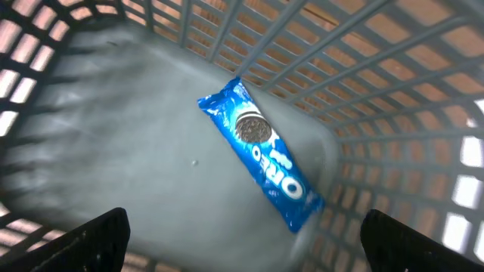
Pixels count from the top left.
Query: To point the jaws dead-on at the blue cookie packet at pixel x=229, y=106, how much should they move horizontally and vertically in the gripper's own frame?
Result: Left by 1.6 cm; down by 2.2 cm.
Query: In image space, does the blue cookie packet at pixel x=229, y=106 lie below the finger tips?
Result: No.
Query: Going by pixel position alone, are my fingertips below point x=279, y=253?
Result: No.
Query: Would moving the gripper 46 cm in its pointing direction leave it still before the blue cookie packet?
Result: No.
